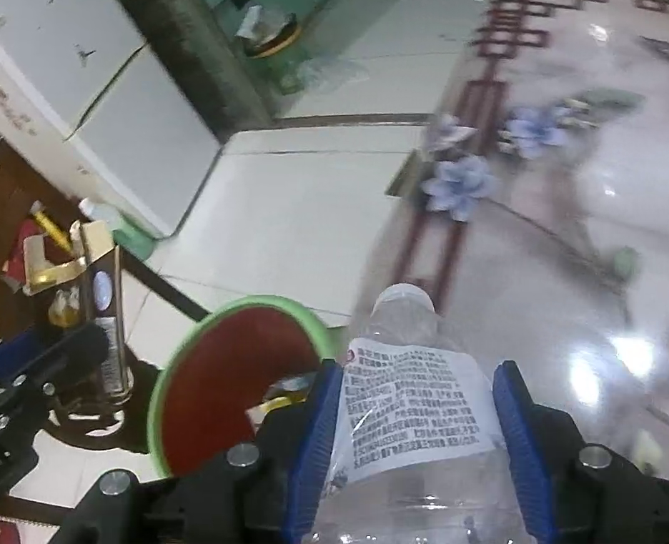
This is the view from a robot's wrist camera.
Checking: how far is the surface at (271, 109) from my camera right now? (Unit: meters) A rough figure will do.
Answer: 1.8 m.
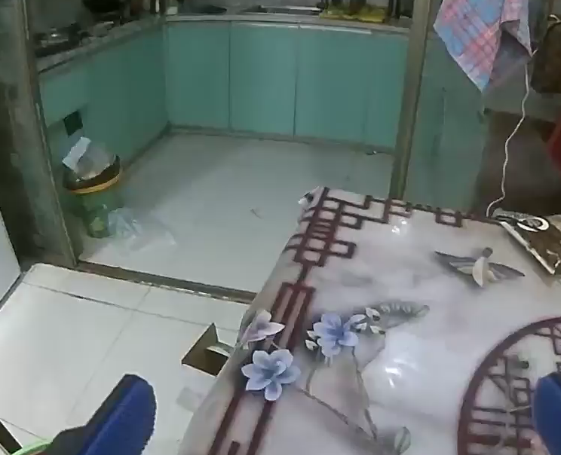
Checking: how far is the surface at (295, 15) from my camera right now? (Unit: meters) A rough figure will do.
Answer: 2.5 m.
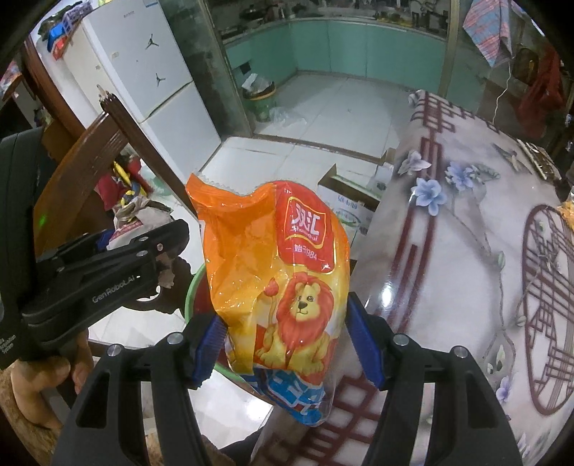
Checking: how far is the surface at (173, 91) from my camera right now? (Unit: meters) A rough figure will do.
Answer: 1.0 m.
